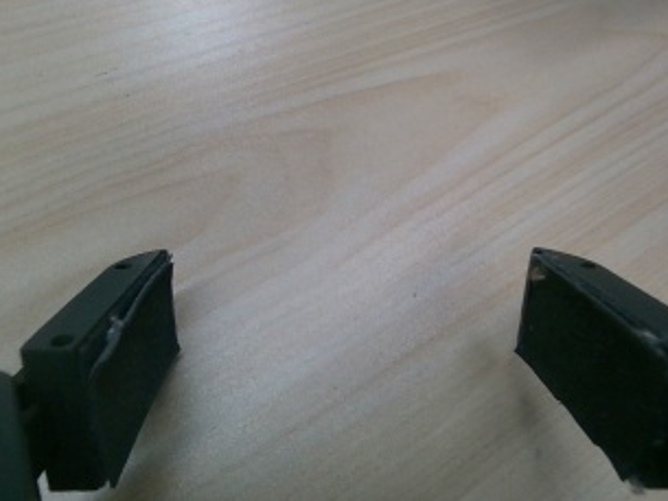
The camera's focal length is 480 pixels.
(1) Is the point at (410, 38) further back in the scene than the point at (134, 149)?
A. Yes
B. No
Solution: A
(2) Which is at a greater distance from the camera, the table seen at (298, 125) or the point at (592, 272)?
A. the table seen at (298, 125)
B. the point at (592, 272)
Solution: A
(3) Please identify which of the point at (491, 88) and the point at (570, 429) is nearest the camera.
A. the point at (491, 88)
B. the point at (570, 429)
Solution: B
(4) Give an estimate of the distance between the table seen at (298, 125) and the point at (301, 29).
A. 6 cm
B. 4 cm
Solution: B
